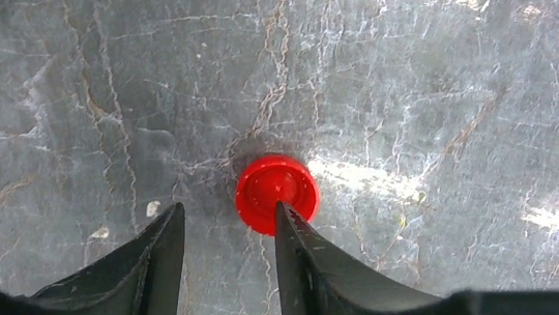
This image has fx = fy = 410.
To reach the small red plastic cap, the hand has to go right.
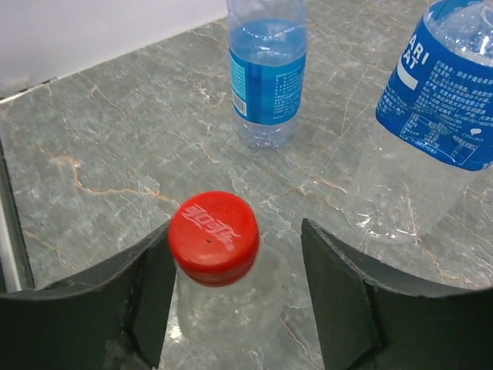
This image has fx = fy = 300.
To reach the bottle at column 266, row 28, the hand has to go right.
